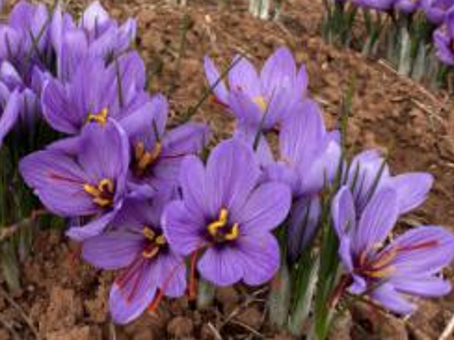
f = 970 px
How far is the purple crocus flower seen at column 302, row 170 away from the saffron flower seen at column 227, row 216 (metres)?
0.032

What's the depth of the purple crocus flower seen at column 302, row 170 in this frame (metres)?
0.356

What distance separates the saffron flower seen at column 227, row 216 from the camera (metres)?
0.354

